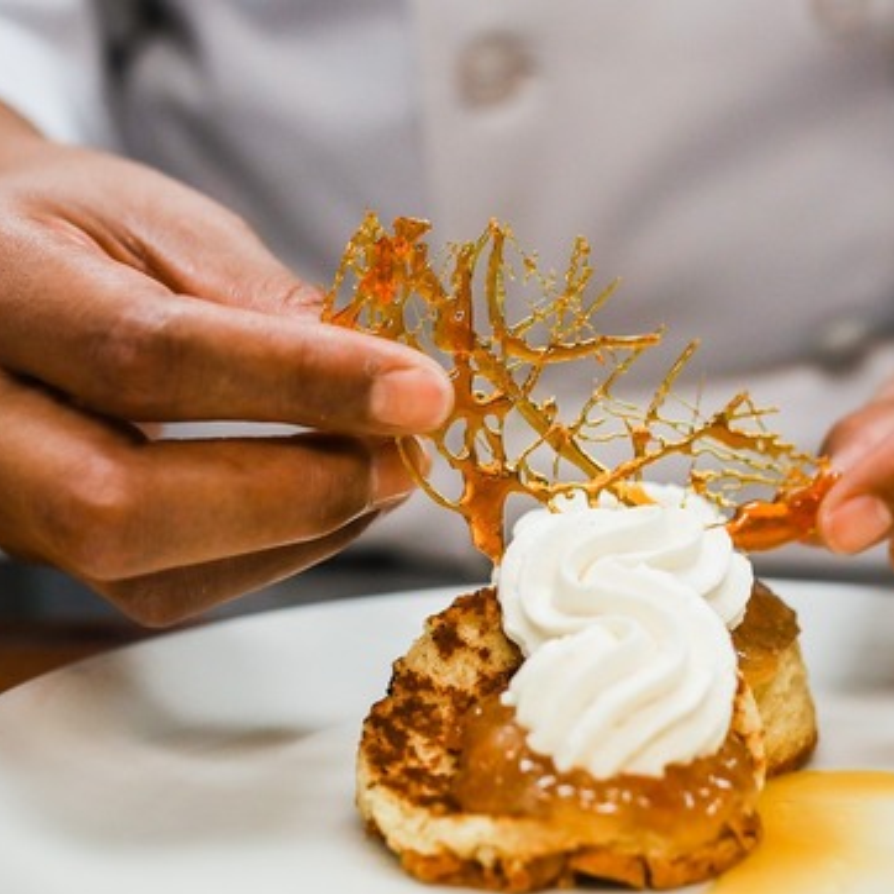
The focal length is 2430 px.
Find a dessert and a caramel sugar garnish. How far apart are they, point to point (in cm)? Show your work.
Dessert: pixel (584, 601), depth: about 38.8 cm
Caramel sugar garnish: pixel (534, 423), depth: about 39.9 cm
Difference across the image: about 3.0 cm
Depth difference = 39.9 - 38.8 = 1.1 cm
Distance = sqrt(difference across the image^2 + depth difference^2) = sqrt(3.0^2 + 1.1^2) = 3.2 cm
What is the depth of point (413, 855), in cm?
36.2
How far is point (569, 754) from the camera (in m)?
0.36
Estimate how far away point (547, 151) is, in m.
0.54
